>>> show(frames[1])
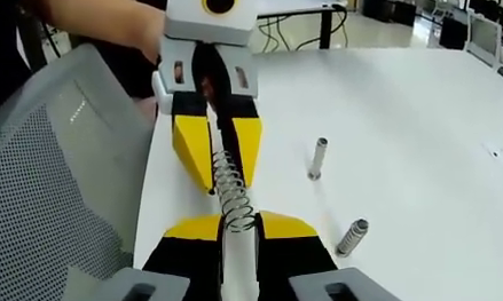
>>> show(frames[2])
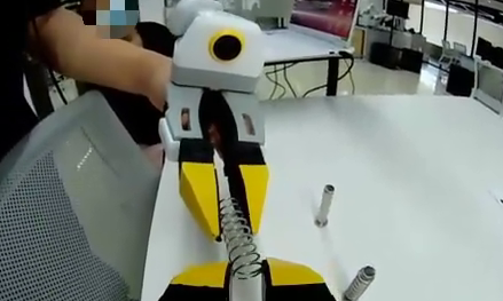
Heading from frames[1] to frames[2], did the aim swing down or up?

Up

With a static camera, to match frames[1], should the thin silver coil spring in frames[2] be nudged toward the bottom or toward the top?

Toward the top

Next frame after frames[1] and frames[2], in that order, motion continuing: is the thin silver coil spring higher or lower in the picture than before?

Lower

